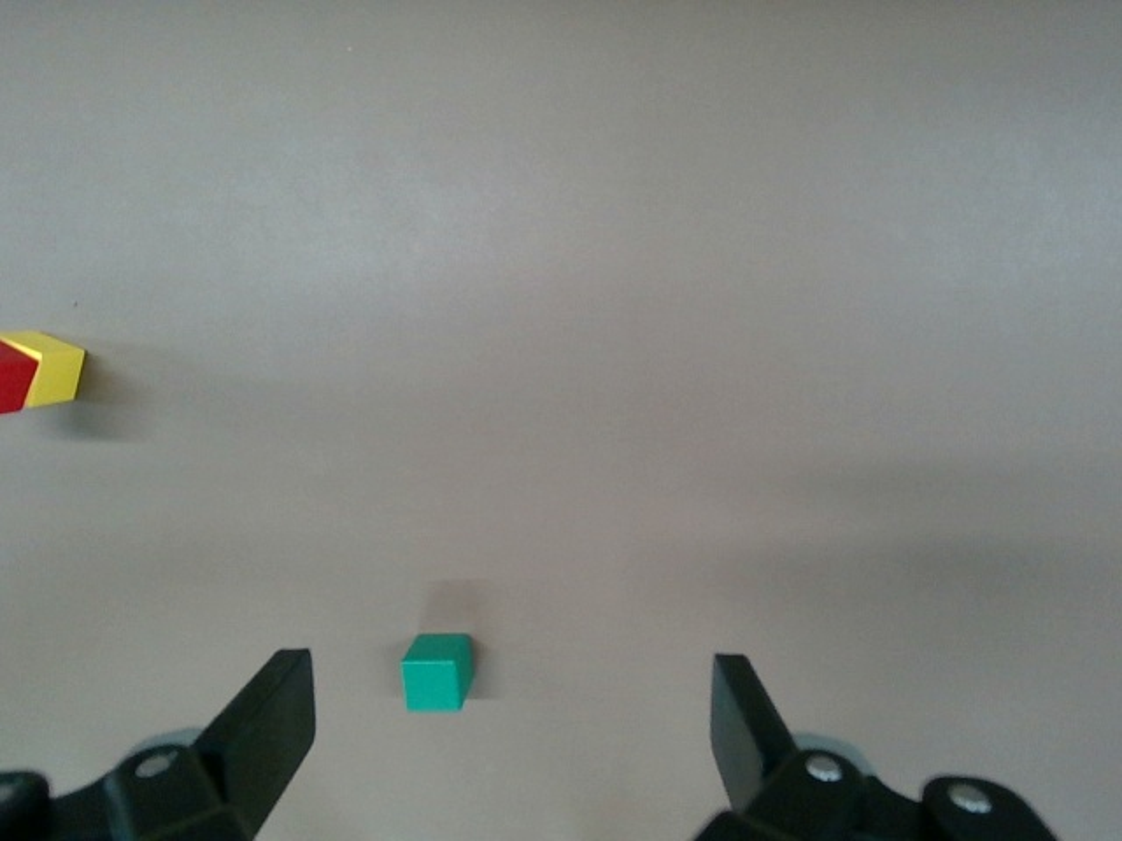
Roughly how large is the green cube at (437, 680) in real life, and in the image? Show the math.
Actual span ≈ 6.4 cm
Endpoints: (437, 635), (437, 710)
Apparent span = 710 - 635 = 75 px
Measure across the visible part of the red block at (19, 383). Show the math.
Actual span ≈ 4.7 cm
Endpoints: (19, 353), (19, 409)
Apparent span = 409 - 353 = 56 px
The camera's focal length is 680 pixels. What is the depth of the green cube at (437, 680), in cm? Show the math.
Depth = focal length × actual span / apparent span = 680 × 6.4 / 75 = 58.0 cm
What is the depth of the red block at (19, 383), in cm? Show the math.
Depth = focal length × actual span / apparent span = 680 × 4.7 / 56 = 57.1 cm
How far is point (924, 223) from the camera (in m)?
0.528
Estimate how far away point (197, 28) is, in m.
0.550
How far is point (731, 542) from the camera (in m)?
0.586
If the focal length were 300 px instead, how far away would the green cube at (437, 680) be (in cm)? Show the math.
Depth = focal length × actual span / apparent span = 300 × 6.4 / 75 = 25.6 cm
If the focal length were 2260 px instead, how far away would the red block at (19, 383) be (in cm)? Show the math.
Depth = focal length × actual span / apparent span = 2260 × 4.7 / 56 = 189.7 cm
